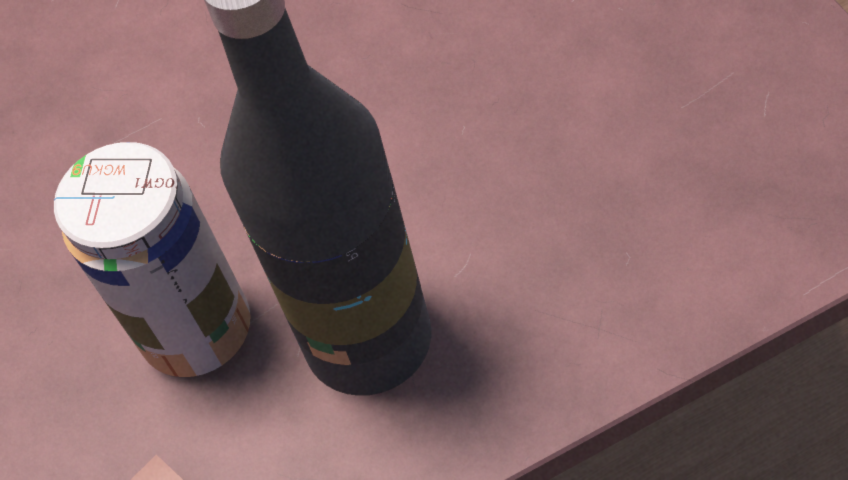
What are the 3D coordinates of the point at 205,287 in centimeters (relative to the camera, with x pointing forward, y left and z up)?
(69.7, 11.7, -2.5)

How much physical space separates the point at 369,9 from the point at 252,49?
1.261 feet

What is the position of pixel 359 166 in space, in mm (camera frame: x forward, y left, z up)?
(583, 29, 33)

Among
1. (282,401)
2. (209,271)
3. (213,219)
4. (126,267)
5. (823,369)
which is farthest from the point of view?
(823,369)

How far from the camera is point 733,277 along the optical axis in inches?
29.43

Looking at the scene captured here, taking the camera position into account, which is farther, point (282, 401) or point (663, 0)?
point (663, 0)

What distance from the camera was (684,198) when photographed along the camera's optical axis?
30.69 inches

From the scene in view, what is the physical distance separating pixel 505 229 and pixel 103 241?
25.4cm

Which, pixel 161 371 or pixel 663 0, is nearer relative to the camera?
pixel 161 371

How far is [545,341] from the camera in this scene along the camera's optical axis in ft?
2.434

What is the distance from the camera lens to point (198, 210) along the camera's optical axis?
0.678m

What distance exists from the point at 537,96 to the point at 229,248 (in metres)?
0.218

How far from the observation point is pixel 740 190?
77.7 cm

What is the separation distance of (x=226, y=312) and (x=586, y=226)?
0.219 metres

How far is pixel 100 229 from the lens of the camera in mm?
640

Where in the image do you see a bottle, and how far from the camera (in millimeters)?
(319, 206), 579 millimeters

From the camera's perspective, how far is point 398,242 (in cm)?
64.8

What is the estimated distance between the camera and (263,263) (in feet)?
2.104
